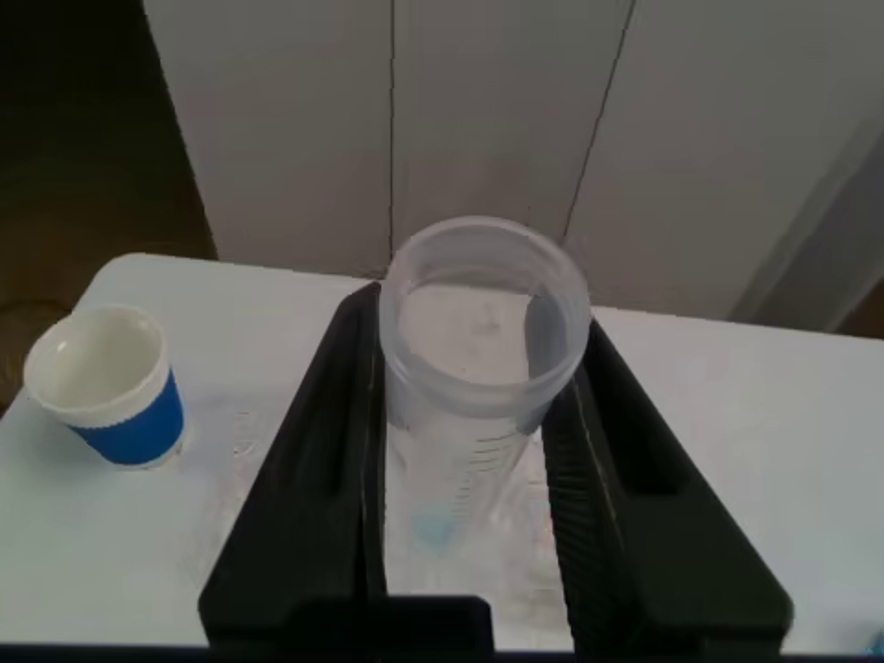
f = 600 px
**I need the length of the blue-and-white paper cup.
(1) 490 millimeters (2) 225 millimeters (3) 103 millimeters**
3

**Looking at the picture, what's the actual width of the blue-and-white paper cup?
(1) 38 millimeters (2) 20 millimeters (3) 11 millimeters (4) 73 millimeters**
4

